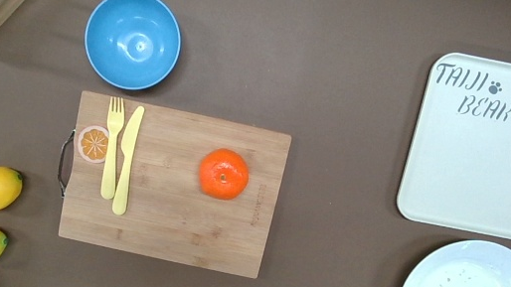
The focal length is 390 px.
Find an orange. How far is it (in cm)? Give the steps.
Pixel: (223, 168)
Edges: (223, 148), (223, 199)
Size in pixels = 199 - 148 = 51 px
True size ~ 7.3 cm
Distance from the camera = focal length * true size / size in pixels = 390 * 7.3 / 51 = 55.8 cm
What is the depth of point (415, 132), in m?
0.60
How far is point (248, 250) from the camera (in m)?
0.61
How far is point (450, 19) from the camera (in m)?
0.58
